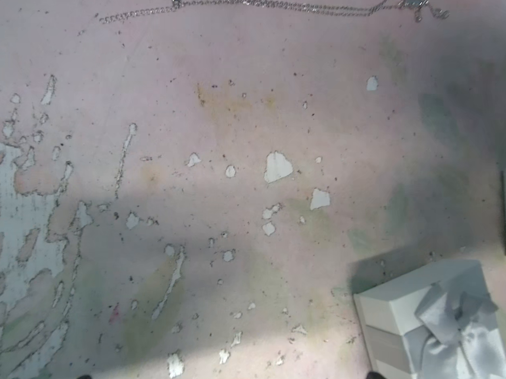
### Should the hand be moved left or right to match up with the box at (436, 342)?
right

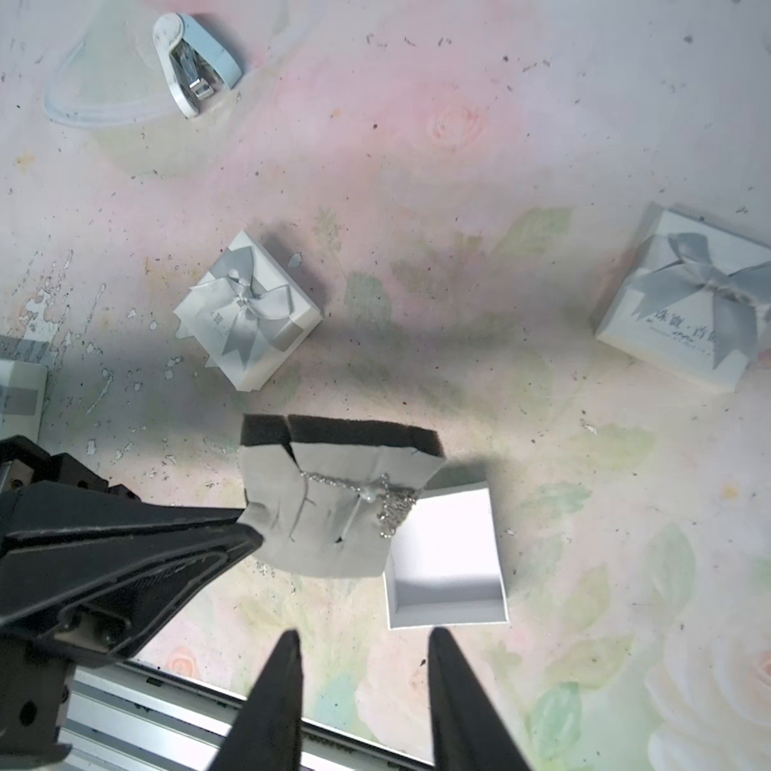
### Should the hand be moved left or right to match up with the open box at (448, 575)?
right

